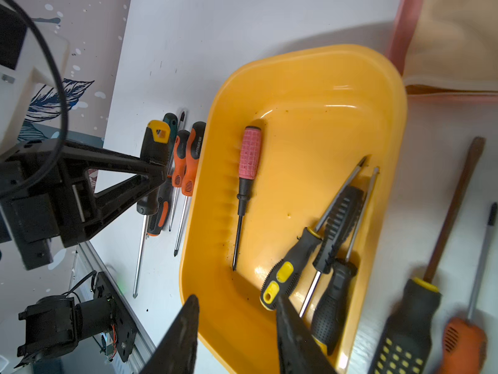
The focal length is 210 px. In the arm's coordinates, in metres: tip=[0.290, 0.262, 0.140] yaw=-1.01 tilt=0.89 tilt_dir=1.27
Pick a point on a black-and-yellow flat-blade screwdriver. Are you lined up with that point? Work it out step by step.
Black-and-yellow flat-blade screwdriver: pixel (282, 279)
Going straight down, the gripper lands at: (316, 266)
Offset right in the image ≈ -0.028 m
Offset up in the image ≈ -0.012 m
Image right, in the arm's axes = (cos(yaw), sin(yaw)) = (cos(-1.01), sin(-1.01)) = (0.532, -0.847)
Image up, in the arm's axes = (-sin(yaw), cos(yaw)) = (0.847, 0.532)
Move = offset right * image right + offset up * image up = -0.028 * (0.532, -0.847) + (-0.012) * (0.847, 0.532) = (-0.025, 0.017) m
Target = tip + move = (0.290, 0.262) + (-0.025, 0.017) = (0.265, 0.279) m
Distance to move = sqrt((-0.025)^2 + 0.017^2) = 0.030 m
Lined up (within 0.02 m)? 0.030 >= 0.02, so no
